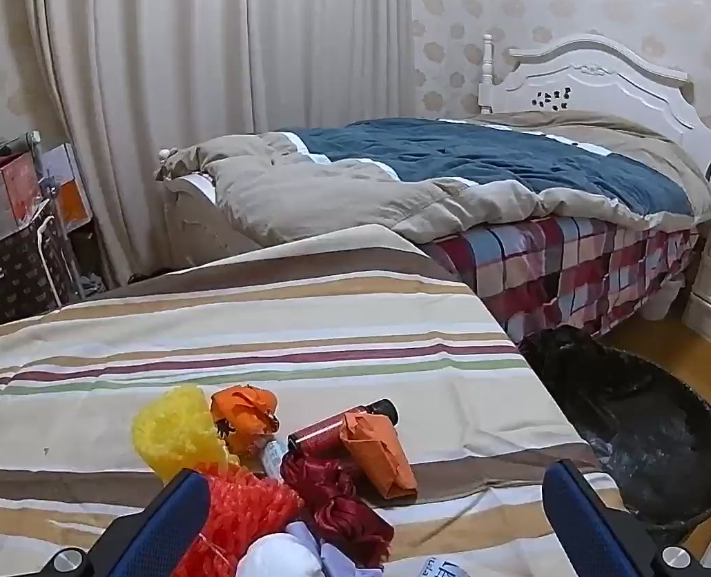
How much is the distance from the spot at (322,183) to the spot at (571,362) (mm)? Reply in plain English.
As the crow flies, the spot at (322,183) to the spot at (571,362) is 455 millimetres.
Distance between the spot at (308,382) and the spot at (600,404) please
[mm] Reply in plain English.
Taking depth into account, the spot at (308,382) and the spot at (600,404) are 378 millimetres apart.
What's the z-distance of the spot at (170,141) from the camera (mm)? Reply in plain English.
The camera is separated from the spot at (170,141) by 1791 millimetres.
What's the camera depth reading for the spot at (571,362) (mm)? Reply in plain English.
The picture puts the spot at (571,362) at a depth of 459 millimetres.
